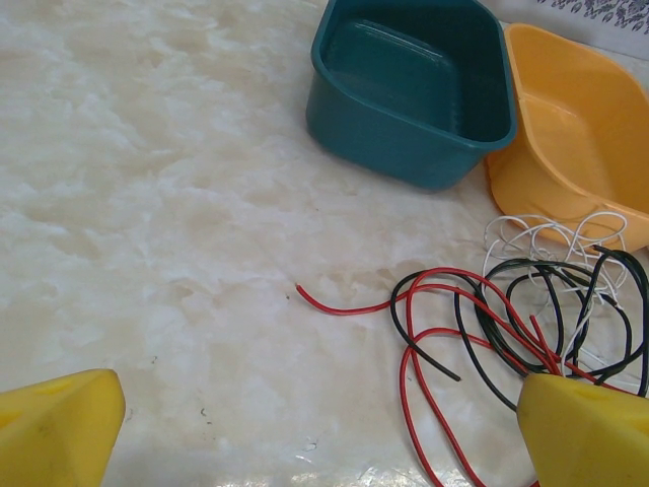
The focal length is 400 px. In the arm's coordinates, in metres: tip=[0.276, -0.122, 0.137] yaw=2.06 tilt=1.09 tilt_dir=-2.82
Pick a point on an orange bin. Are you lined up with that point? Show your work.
Orange bin: pixel (575, 162)
Spot straight below the gripper: (241, 457)
Error right in the picture ≈ 0.314 m
Error up in the picture ≈ 0.284 m
Picture right, in the arm's axes = (cos(yaw), sin(yaw)) = (cos(2.06), sin(2.06)) = (-0.470, 0.883)
Picture up, in the arm's axes = (-sin(yaw), cos(yaw)) = (-0.883, -0.470)
Move = error right × picture right + error up × picture up = 0.314 × (-0.470, 0.883) + 0.284 × (-0.883, -0.470) = (-0.398, 0.144) m
New position = tip + move = (0.276, -0.122) + (-0.398, 0.144) = (-0.122, 0.022) m
Distance to move = √((-0.398)² + 0.144²) = 0.423 m
Lined up (within 0.02 m)? 0.423 ≥ 0.02, so no
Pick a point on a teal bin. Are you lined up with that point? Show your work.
Teal bin: pixel (411, 98)
Spot straight below the gripper: (241, 457)
Error right in the picture ≈ 0.129 m
Error up in the picture ≈ 0.317 m
Picture right, in the arm's axes = (cos(yaw), sin(yaw)) = (cos(2.06), sin(2.06)) = (-0.470, 0.883)
Picture up, in the arm's axes = (-sin(yaw), cos(yaw)) = (-0.883, -0.470)
Move = error right × picture right + error up × picture up = 0.129 × (-0.470, 0.883) + 0.317 × (-0.883, -0.470) = (-0.341, -0.035) m
New position = tip + move = (0.276, -0.122) + (-0.341, -0.035) = (-0.065, -0.157) m
Distance to move = √((-0.341)² + (-0.035)²) = 0.343 m
Lined up (within 0.02 m)? 0.343 ≥ 0.02, so no
